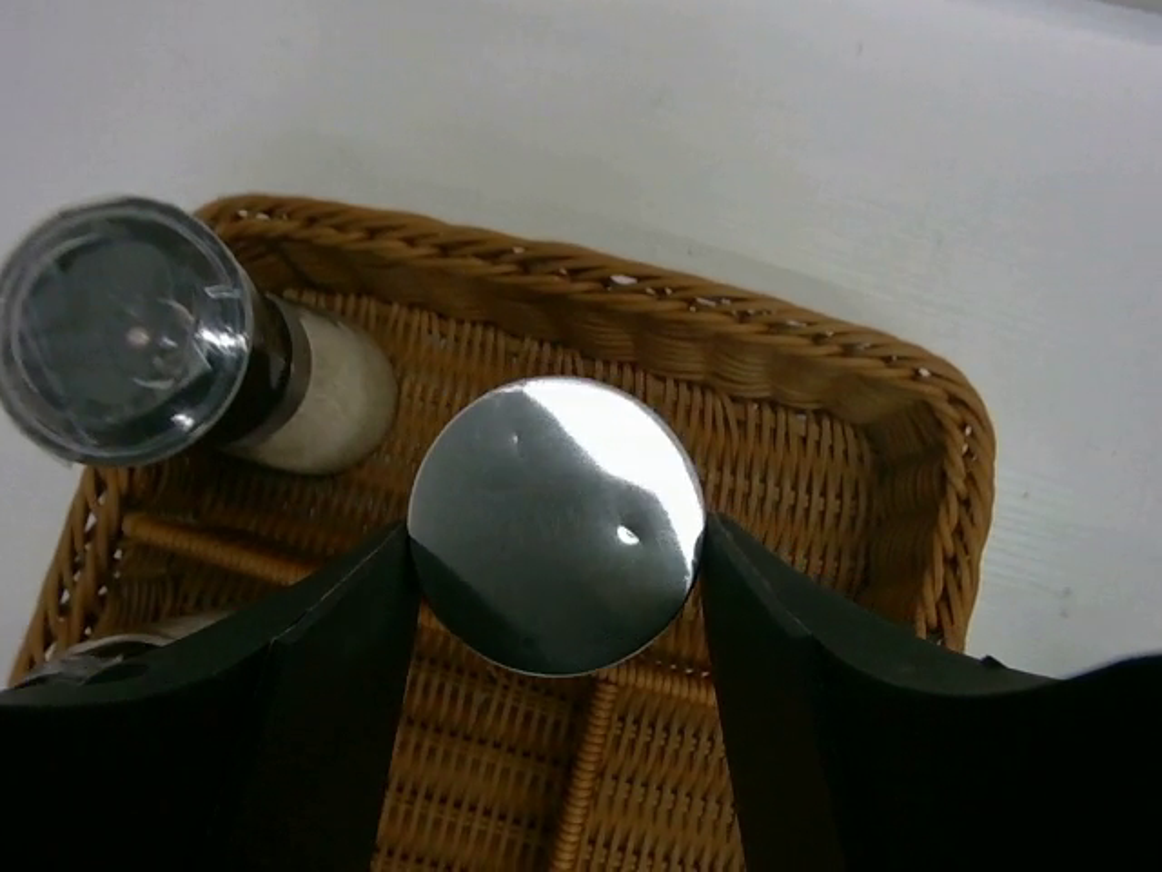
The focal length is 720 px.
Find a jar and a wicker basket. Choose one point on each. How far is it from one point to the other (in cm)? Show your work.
Jar: at (142, 346), depth ≈ 16.0 cm
Wicker basket: at (837, 436), depth ≈ 27.7 cm
Difference across the image ≈ 19.9 cm
Depth difference = 27.7 - 16.0 = 11.7 cm
Distance = √(difference across the image² + depth difference²) = √(19.9² + 11.7²) = 23.1 cm
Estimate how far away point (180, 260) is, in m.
0.162
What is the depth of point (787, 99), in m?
0.309
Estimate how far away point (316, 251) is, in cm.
25.4
